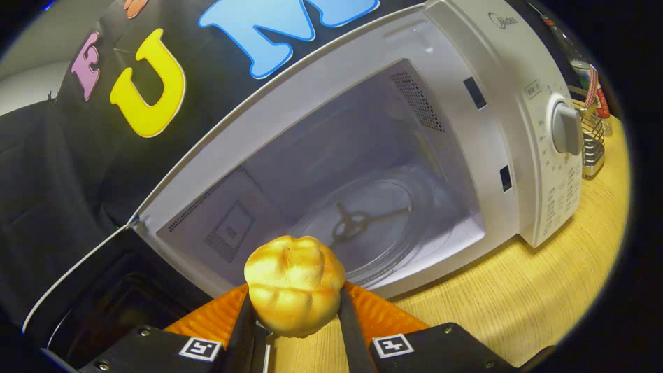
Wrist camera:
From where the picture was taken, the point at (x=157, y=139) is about 47.6 cm away.
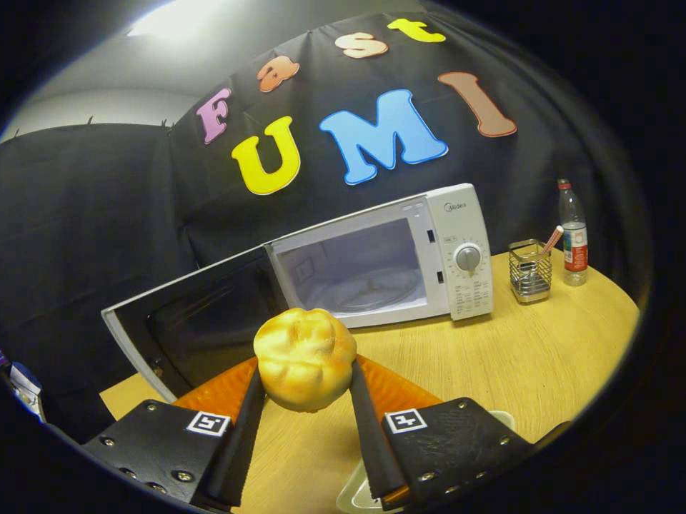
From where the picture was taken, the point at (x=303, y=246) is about 46.7 cm away.
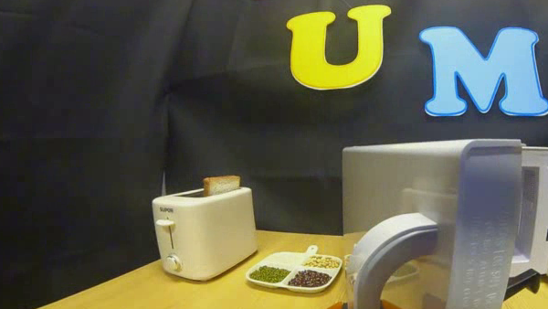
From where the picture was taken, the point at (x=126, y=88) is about 86.4 cm away.
